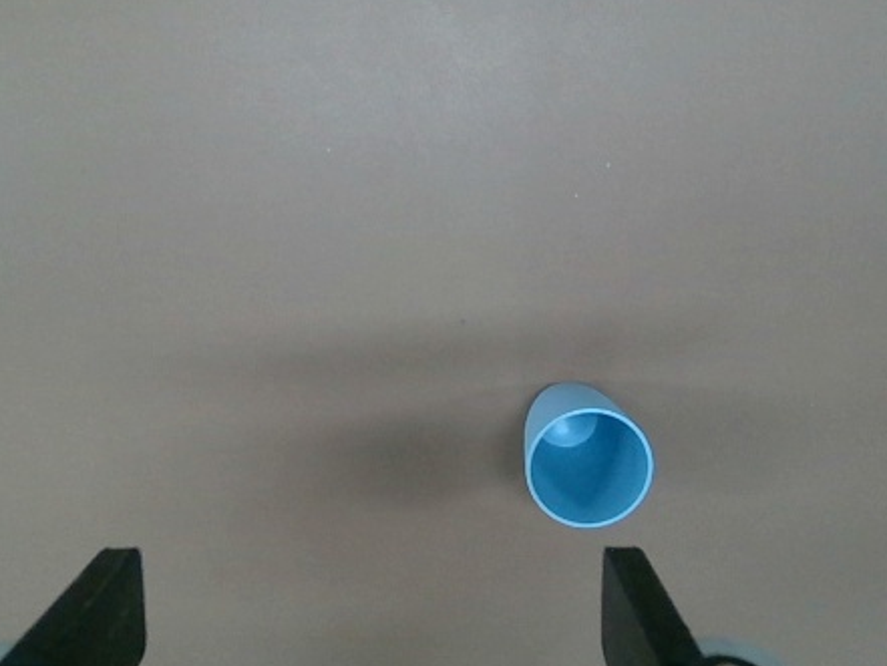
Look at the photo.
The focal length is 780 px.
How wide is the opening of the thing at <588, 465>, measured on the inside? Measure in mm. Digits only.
72
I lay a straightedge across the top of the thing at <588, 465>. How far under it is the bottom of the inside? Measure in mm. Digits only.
95
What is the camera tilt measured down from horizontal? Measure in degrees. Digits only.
77
